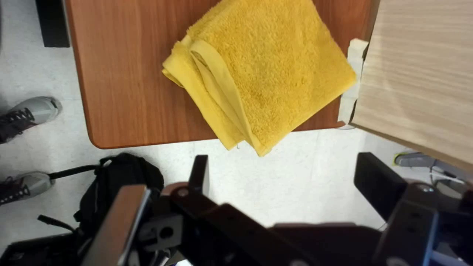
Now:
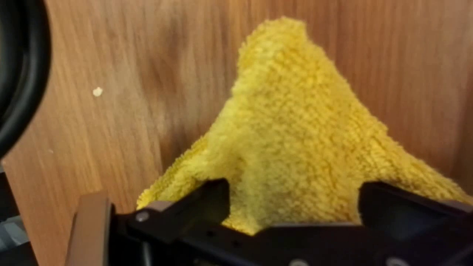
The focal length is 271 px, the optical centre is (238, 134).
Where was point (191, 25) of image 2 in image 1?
out of view
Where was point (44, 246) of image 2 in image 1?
[92, 71]
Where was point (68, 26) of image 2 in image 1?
out of view
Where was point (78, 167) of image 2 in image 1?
[127, 13]
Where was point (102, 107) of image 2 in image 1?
out of view
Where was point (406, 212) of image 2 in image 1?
on the gripper
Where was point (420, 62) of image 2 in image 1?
out of view
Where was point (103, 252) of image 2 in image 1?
on the gripper
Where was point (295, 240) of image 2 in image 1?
on the gripper
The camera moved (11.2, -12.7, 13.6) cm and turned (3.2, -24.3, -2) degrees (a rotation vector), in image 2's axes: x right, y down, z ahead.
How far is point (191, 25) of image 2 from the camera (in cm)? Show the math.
Match in image 1: out of view, so can't triangulate
Depth ≈ 13.2 cm
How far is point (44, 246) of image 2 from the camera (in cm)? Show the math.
Match in image 1: (92, 71)
Lens distortion: small
With the camera's turn undone = (92, 71) rotated by (-3.2, 24.3, 2) degrees = (221, 91)
Parallax in x = 221 - 44 = 177 px
Pixels from centre = 221 - 238 = -17 px
Depth = (focal length × move right - pixels from centre × move ahead) / parallax = (271 × 11.2 - (-17) × 13.6) / 177 = (3035.2 - (-231.2)) / 177 = 3266.4 / 177 = 18.5 cm
